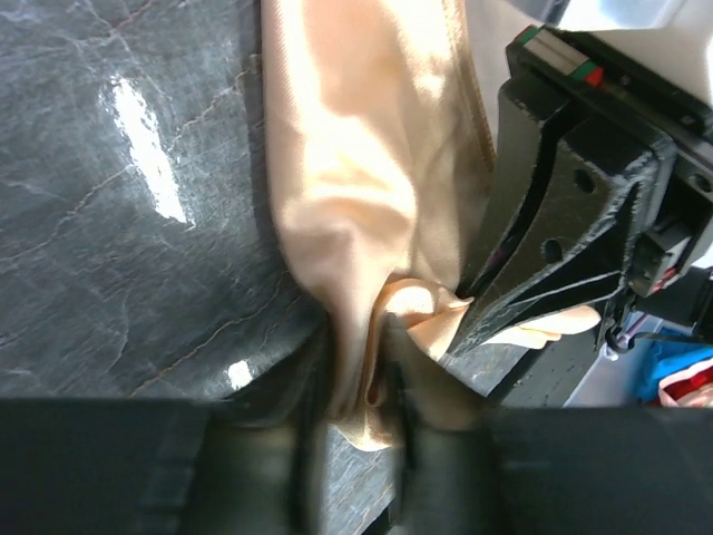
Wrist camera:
Forward distance along the gripper's axis, fingertips to the cloth at <380, 145>? Give it in millimetres. Roughly is fine. Number only. -> 40
How far does the cloth at <380, 145> sit to either side of the jaws? Give it in millimetres. Roughly is fine. Number only. Use signs: + is right. -> 7
